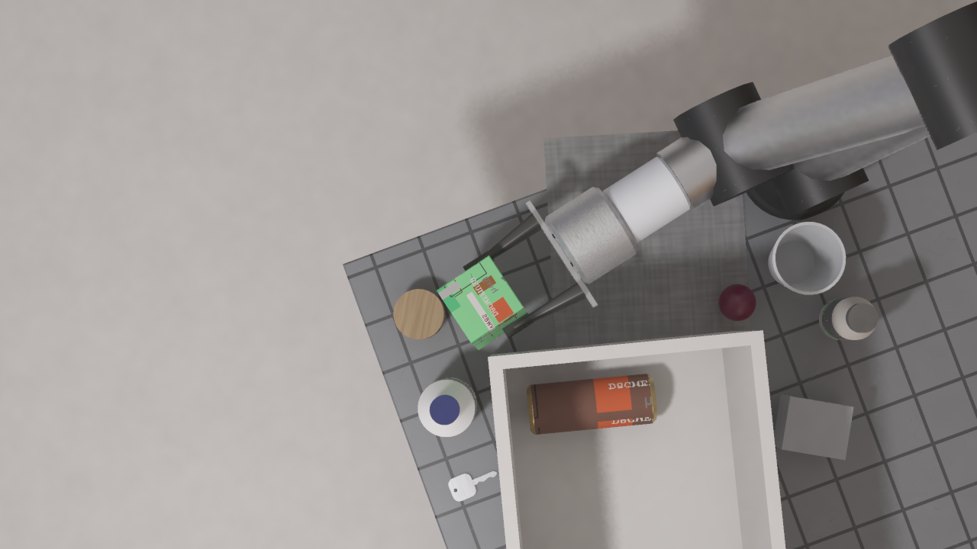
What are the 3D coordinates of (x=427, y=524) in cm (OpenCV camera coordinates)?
(-8.9, 36.5, 231.2)

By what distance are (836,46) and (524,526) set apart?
3.232 ft

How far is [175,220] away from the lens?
7.669ft

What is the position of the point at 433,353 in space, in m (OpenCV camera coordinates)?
(-0.060, 0.086, 1.722)

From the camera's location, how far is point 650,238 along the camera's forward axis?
1721mm

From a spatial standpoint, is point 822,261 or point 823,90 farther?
point 822,261

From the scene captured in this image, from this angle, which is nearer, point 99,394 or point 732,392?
point 732,392

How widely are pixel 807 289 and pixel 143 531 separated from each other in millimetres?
1132

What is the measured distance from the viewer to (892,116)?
53.75 inches

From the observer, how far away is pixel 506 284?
5.158 feet

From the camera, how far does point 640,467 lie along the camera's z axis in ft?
5.605

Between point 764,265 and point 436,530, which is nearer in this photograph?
point 764,265

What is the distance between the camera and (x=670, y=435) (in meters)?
1.709

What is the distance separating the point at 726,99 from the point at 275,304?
0.964 m

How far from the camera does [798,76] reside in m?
2.328

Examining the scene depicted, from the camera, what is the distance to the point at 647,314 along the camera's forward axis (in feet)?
5.636

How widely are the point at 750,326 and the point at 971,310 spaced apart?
23.8cm

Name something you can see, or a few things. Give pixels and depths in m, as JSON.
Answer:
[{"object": "can", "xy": [591, 404], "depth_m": 1.659}, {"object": "cylinder", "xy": [419, 314], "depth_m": 1.689}]
